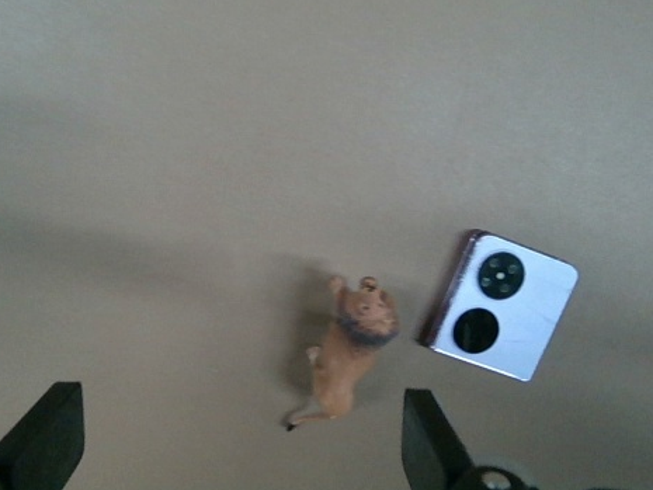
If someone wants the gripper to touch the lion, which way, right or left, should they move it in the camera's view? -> right
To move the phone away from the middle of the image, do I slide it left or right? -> right
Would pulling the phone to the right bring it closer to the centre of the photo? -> no
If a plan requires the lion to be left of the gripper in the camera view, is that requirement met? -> no
